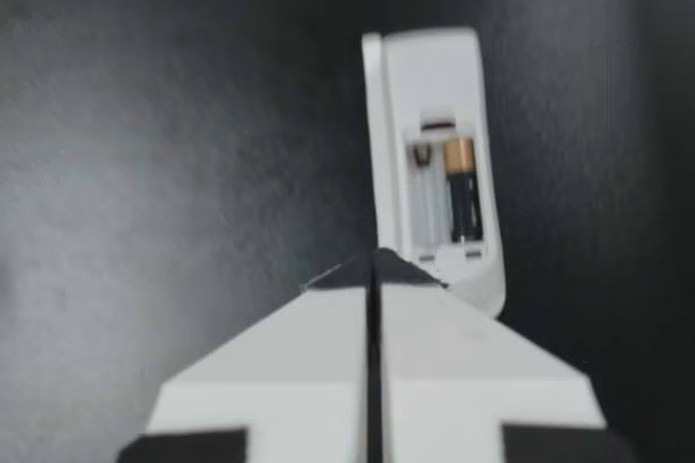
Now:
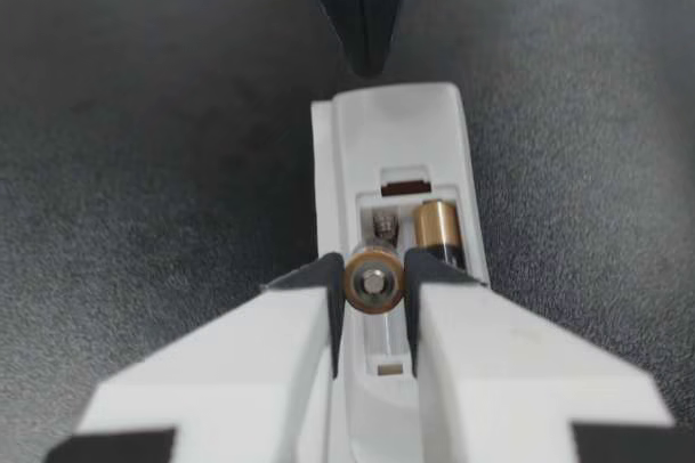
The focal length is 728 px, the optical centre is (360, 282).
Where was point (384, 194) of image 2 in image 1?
[422, 130]
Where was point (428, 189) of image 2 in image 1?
[453, 126]
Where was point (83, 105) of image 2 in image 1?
[182, 36]
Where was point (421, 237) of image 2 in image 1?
[448, 163]
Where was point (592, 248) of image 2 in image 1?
[567, 162]
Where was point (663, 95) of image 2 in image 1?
[633, 33]
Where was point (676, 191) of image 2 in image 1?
[631, 117]
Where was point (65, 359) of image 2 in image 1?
[203, 243]
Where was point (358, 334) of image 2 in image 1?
[407, 236]
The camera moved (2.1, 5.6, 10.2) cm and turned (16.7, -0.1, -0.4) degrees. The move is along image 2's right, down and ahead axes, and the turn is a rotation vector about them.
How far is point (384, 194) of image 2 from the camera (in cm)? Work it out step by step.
Match in image 1: (422, 130)
Lens distortion: small
Corrected for the turn = (422, 130) rotated by (-16.7, 0.1, 0.4) degrees = (423, 345)
Disparity in y = 345 − 194 = 151 px
Pixels from centre = 345 − 282 = 63 px
Depth = (focal length × move down − pixels from centre × move ahead) / disparity = (728 × 5.6 − 63 × 10.2) / 151 = (4076.8 − 642.6) / 151 = 3434.2 / 151 = 22.7 cm
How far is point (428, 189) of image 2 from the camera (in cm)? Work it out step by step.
Match in image 1: (453, 126)
Lens distortion: small
Corrected for the turn = (453, 126) rotated by (-16.7, 0.1, 0.4) degrees = (453, 341)
Disparity in y = 341 − 189 = 152 px
Pixels from centre = 341 − 282 = 59 px
Depth = (focal length × move down − pixels from centre × move ahead) / disparity = (728 × 5.6 − 59 × 10.2) / 152 = (4076.8 − 601.8) / 152 = 3475 / 152 = 22.9 cm
